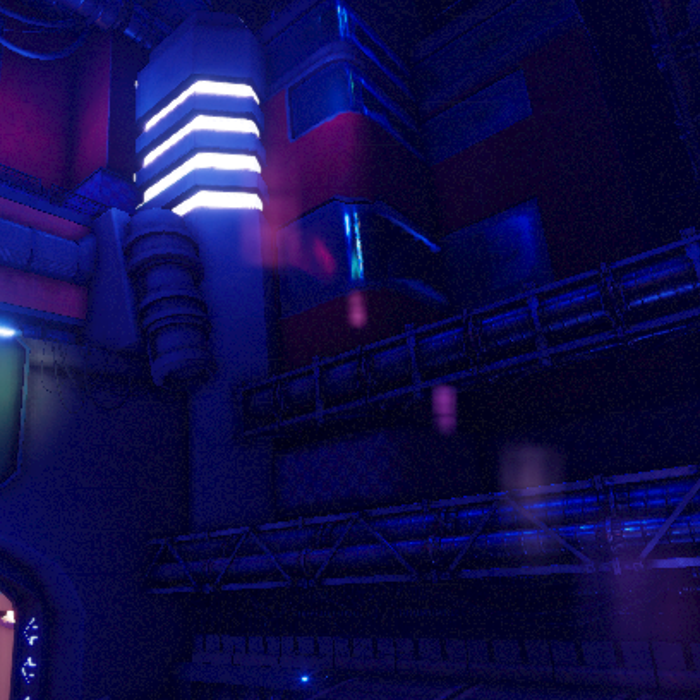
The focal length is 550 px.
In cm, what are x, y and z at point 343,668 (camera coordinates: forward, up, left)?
(1829, -1058, 13)

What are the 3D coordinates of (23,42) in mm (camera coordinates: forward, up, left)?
(38235, 20312, 21334)

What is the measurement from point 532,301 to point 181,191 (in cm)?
2174

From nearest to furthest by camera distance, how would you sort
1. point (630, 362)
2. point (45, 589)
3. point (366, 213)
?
point (45, 589) → point (630, 362) → point (366, 213)

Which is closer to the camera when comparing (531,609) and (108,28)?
(531,609)

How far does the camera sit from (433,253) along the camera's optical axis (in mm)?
32485

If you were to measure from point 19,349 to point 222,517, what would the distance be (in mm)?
10864

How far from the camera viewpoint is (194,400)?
27.4 m

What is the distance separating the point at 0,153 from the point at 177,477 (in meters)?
23.7

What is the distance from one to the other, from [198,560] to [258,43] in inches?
1194

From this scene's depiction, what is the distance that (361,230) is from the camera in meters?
27.7

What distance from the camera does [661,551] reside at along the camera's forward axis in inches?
533

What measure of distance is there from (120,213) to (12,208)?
14.3ft

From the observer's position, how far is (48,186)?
121 ft

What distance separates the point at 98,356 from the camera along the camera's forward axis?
80.4ft

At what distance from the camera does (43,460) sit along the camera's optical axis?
22117mm

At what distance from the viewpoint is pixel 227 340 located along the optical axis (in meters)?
28.4

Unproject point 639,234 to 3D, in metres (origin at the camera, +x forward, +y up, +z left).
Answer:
(25.79, 5.67, -14.22)

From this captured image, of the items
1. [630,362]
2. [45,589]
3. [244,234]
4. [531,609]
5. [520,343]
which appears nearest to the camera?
[531,609]

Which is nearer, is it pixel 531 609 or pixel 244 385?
pixel 531 609

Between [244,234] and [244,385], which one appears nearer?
[244,385]

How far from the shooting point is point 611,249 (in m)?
26.5

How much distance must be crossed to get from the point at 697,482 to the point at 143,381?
890 inches
